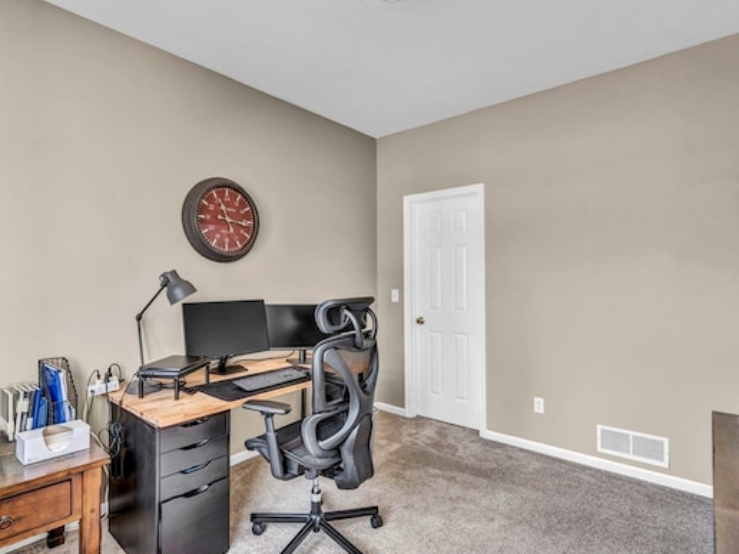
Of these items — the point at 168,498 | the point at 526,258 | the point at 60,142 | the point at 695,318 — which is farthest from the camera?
the point at 526,258

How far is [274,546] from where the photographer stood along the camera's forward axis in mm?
1998

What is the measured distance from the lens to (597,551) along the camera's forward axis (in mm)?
2057

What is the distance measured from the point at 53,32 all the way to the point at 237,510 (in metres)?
2.69

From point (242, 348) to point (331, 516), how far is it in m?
1.07

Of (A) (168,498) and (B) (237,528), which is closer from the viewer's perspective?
(A) (168,498)

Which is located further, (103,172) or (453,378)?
(453,378)

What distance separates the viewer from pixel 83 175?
7.02 ft

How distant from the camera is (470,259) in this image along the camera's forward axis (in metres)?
3.62

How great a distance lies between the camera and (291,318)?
289 centimetres

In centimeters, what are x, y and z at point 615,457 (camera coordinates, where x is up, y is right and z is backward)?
(-121, 163, -292)

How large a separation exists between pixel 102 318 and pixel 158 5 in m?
1.64

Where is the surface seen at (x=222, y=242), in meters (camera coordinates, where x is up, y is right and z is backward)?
(0.23, -0.98, -2.75)

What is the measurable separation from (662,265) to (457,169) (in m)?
1.63

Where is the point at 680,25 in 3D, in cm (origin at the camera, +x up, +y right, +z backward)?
(138, 170, -247)

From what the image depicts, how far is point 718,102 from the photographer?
104 inches

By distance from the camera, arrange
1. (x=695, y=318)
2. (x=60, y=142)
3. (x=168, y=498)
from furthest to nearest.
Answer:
(x=695, y=318)
(x=60, y=142)
(x=168, y=498)

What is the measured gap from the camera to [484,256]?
3513 mm

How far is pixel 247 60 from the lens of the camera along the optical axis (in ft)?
8.70

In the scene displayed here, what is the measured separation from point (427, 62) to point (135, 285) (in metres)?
2.26

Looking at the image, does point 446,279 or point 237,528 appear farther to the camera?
point 446,279

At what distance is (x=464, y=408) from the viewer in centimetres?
369

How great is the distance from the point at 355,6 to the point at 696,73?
2100mm
